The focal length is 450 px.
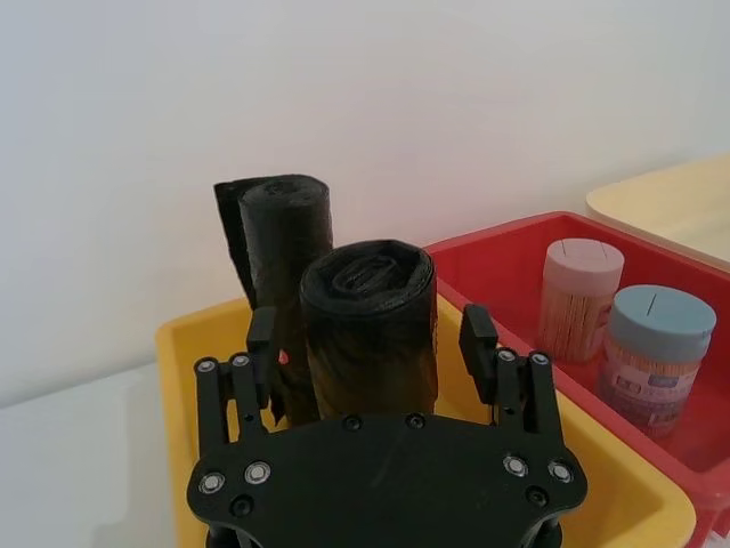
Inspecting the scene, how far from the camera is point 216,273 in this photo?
0.37 meters

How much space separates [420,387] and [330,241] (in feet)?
0.32

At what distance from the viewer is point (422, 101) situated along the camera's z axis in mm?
393

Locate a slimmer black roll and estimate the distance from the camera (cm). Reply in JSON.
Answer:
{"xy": [285, 218], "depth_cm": 20.7}

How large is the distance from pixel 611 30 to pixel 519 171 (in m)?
0.17

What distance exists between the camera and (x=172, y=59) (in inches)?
11.81

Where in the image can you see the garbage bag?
[368,287]

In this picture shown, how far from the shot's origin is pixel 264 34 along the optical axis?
31.8cm

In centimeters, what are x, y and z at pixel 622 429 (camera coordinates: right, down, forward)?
(11.3, 6.6, 19.6)

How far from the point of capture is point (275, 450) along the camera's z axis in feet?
0.35

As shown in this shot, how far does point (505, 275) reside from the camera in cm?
40.8

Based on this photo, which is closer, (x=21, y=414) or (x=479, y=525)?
(x=479, y=525)

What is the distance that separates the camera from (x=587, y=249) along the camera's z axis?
0.32 metres

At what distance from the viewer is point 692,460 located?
25.5 centimetres

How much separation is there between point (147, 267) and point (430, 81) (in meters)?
0.28

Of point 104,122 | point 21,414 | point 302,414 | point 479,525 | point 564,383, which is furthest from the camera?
point 21,414

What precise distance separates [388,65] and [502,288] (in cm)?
21.7

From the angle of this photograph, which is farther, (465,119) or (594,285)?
(465,119)

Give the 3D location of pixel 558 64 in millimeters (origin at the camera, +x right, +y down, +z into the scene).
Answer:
(191, -213, 443)
